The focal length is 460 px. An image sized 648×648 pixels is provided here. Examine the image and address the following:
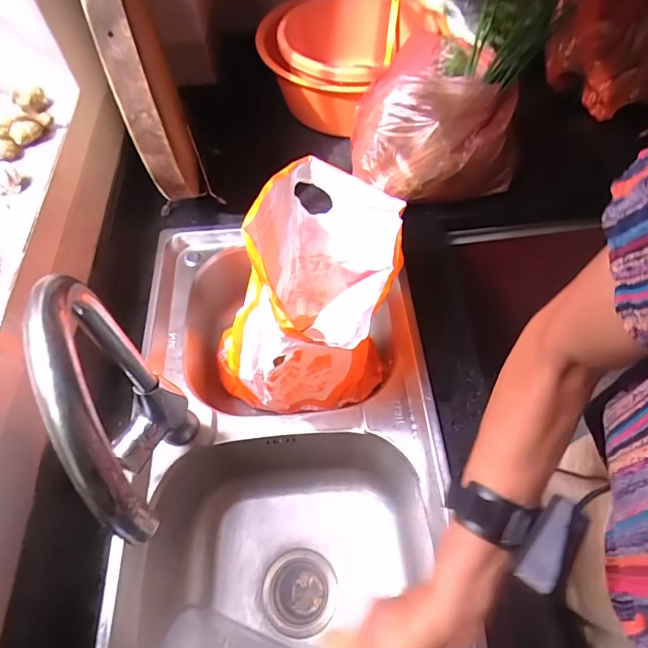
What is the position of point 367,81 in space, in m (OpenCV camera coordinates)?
(0.073, -0.411, 0.774)

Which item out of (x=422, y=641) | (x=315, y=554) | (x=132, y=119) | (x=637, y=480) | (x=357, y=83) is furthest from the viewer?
(x=357, y=83)

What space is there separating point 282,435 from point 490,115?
573 millimetres

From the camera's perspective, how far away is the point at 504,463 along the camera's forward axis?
372 mm

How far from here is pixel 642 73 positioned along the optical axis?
2.719ft

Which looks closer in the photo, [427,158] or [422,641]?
[422,641]

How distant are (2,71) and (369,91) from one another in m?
0.552

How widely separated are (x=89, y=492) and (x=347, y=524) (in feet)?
1.744

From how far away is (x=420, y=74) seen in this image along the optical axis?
2.288 feet

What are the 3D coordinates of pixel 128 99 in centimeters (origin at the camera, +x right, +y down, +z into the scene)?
(-22.2, -25.6, 52.0)

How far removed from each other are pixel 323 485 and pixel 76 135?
67.5cm

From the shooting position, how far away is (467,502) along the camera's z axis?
0.368 meters

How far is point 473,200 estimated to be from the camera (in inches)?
31.28

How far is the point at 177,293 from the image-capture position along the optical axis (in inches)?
29.06

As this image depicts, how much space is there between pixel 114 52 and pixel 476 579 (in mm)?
620

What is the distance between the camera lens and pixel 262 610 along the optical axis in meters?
0.660

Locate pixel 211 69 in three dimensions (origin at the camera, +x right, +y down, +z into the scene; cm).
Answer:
(-22.8, -51.6, 92.6)

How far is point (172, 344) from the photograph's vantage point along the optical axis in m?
0.683

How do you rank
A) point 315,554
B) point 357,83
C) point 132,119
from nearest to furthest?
1. point 132,119
2. point 315,554
3. point 357,83

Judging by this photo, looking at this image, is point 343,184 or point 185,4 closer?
point 343,184

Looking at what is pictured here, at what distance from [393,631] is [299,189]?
54.2 centimetres

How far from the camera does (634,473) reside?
301 millimetres
